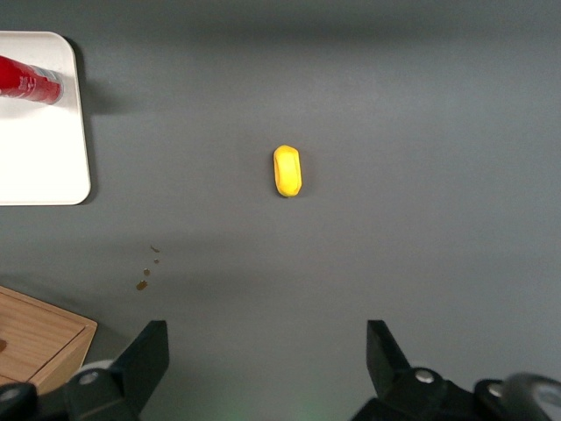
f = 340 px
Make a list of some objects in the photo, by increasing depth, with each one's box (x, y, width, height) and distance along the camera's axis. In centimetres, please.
1. red bottle: [0, 56, 63, 48]; 43.7 cm
2. wooden box: [0, 287, 97, 107]; 52.0 cm
3. yellow object: [273, 145, 29, 52]; 52.7 cm
4. white tray: [0, 32, 90, 173]; 55.3 cm

